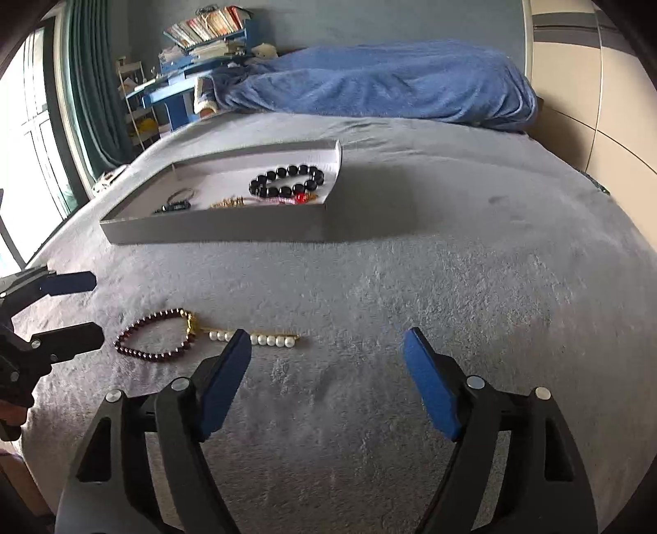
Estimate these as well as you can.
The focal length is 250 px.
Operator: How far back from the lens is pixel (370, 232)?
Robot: About 0.215 m from the camera.
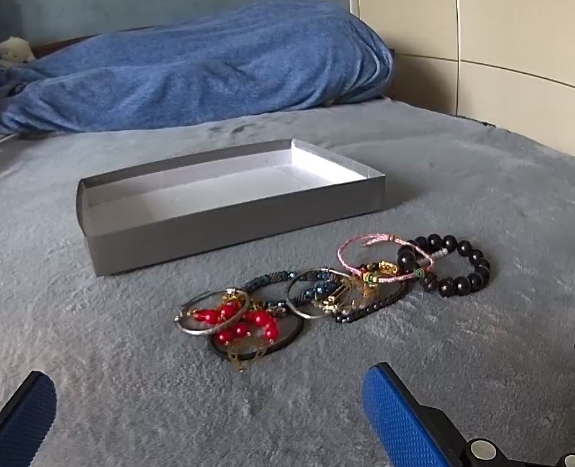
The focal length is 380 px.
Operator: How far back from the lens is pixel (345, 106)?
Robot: About 1.131 m from the camera.
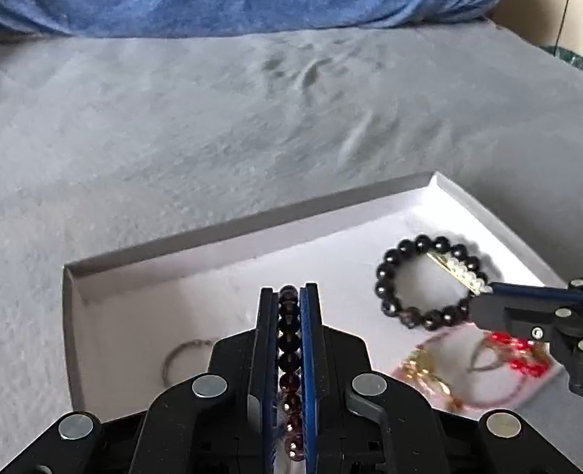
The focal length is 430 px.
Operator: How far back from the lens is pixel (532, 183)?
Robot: About 0.406 m from the camera.
